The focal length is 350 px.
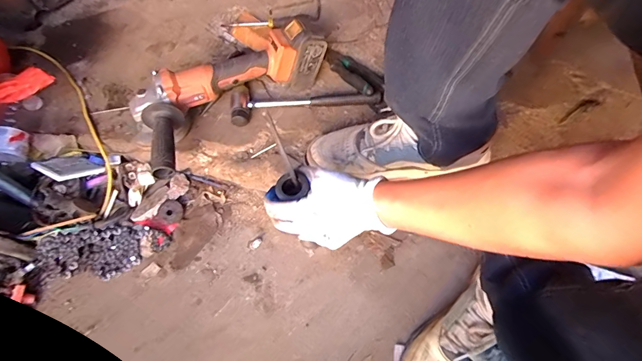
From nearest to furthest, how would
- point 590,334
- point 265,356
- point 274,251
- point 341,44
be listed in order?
point 590,334, point 265,356, point 274,251, point 341,44

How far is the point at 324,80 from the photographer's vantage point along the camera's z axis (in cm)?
70.0

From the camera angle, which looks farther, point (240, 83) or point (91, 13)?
point (91, 13)

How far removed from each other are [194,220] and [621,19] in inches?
24.76

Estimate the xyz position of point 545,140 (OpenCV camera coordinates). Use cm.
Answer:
(38.3, -6.9, 59.6)

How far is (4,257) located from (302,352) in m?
0.539

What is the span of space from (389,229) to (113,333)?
47.3 cm

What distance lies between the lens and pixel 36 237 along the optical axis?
60.5 cm

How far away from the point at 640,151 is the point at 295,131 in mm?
499

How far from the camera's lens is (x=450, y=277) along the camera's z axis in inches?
21.81

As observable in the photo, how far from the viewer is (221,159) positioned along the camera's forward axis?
2.061 ft

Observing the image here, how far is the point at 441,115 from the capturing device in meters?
0.363

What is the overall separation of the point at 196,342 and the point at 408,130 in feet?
1.479

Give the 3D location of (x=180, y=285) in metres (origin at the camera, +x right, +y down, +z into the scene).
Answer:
(-0.236, 0.176, 0.583)

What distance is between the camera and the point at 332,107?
25.77 inches

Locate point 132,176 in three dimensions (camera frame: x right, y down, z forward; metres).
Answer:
(-0.357, -0.007, 0.662)

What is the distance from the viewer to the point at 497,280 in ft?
1.232

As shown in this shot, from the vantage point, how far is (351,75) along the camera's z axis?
67.1cm

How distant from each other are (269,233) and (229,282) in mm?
105

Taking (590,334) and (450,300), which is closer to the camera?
(590,334)

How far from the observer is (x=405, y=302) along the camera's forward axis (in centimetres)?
54.5

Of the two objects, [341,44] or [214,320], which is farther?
[341,44]

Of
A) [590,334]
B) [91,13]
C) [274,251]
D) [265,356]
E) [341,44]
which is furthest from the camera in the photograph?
[91,13]
